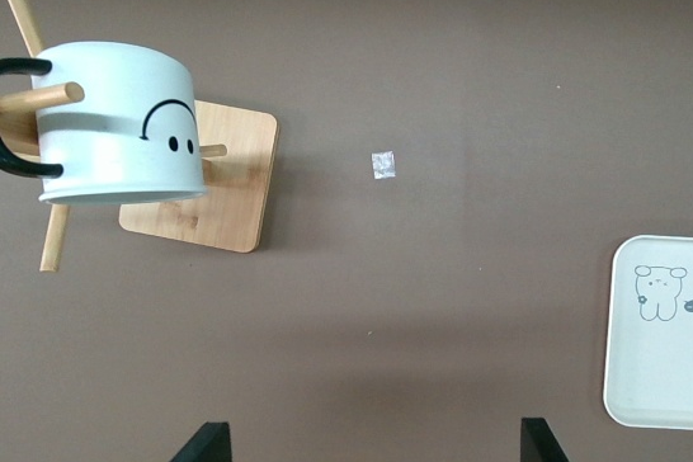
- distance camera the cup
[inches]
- The depth is 11.0 inches.
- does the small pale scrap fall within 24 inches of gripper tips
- yes
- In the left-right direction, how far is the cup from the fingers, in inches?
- It's 6.1 inches left.
